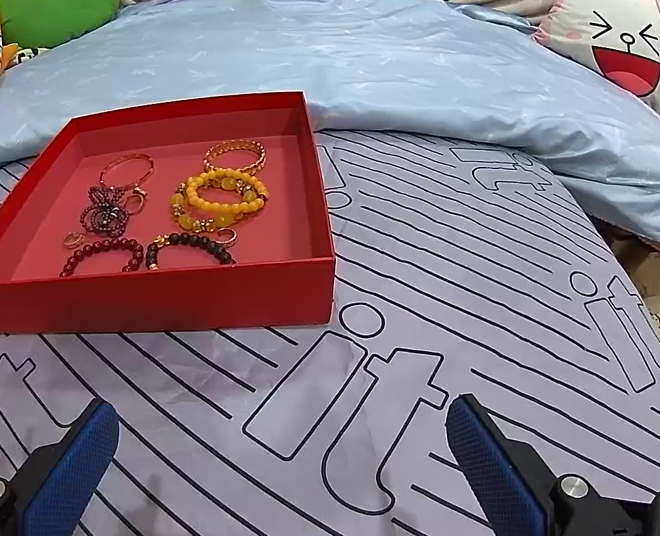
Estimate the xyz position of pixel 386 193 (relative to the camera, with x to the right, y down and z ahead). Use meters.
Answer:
(0.046, -0.060, 0.321)

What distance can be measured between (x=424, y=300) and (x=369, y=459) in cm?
10.5

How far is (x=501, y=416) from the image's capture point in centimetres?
18.9

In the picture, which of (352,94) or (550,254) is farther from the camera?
(352,94)

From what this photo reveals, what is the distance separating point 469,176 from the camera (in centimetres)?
35.0

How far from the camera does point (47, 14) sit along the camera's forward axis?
24.88 inches

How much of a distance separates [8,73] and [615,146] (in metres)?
1.023

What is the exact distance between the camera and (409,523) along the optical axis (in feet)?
0.496

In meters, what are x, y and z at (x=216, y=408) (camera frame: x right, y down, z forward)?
(-0.055, 0.069, 0.185)

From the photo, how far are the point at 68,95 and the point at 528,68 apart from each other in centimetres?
72.0

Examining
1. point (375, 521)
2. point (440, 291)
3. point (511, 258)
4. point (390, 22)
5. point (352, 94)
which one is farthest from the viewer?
point (390, 22)

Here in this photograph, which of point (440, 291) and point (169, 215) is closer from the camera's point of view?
point (440, 291)

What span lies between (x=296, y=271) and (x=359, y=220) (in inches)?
4.49

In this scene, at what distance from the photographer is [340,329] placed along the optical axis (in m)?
0.225

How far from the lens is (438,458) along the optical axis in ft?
0.569

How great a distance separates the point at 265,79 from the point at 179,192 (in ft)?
0.647

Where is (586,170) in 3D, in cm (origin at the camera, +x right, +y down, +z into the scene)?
(31.4, -12.1, 41.3)

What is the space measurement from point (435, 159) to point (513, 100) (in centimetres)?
17.8

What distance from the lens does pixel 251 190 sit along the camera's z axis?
1.004 feet

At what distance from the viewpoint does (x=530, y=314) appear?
0.238 m

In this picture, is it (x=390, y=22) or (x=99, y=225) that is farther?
(x=390, y=22)

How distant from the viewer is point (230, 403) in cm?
18.9

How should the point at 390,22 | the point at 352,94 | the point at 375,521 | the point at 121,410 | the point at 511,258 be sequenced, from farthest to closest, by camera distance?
the point at 390,22 → the point at 352,94 → the point at 511,258 → the point at 121,410 → the point at 375,521
